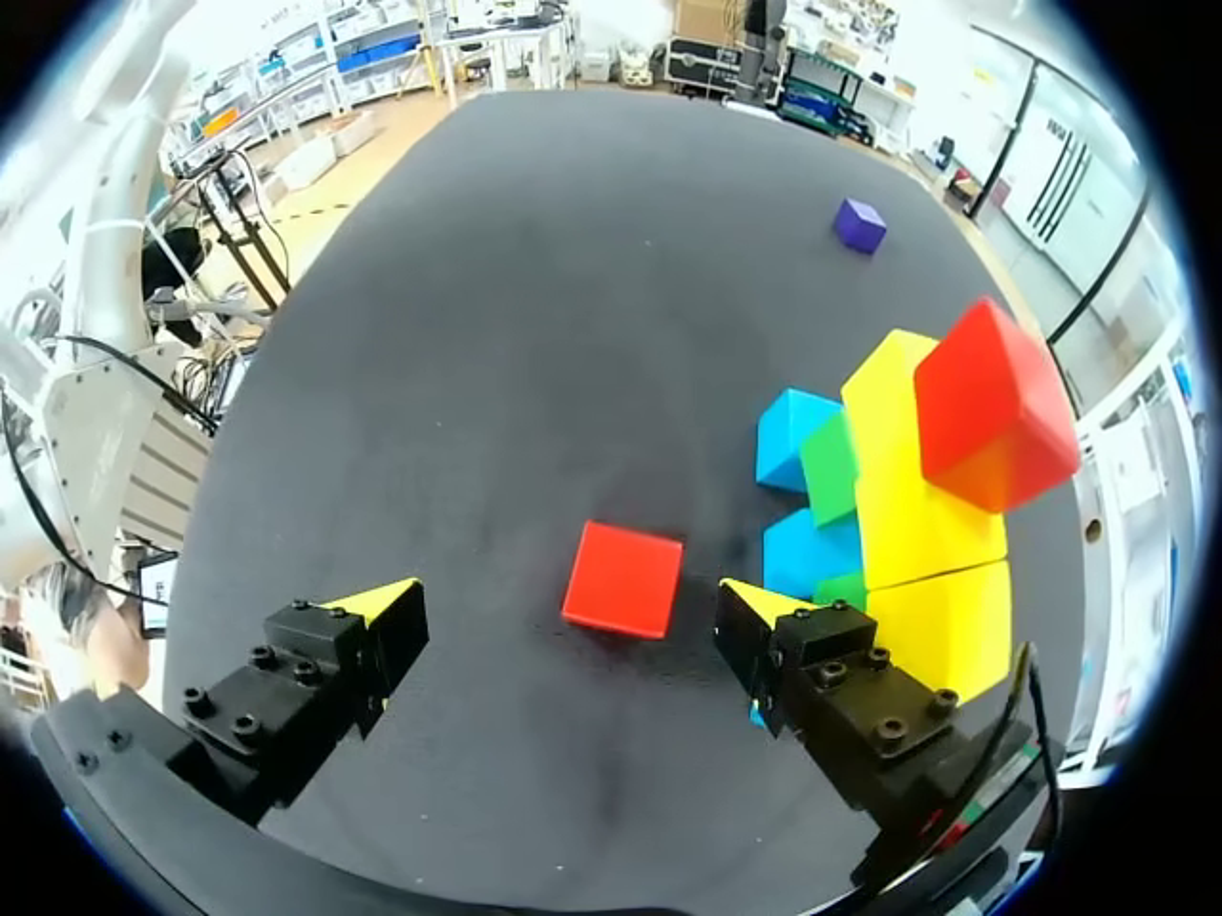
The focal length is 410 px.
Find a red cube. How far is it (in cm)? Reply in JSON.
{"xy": [625, 571], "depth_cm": 11.2}
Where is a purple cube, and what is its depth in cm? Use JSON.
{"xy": [860, 224], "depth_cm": 21.3}
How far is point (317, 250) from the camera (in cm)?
141.8
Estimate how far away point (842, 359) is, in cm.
18.4
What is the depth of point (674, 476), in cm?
15.6
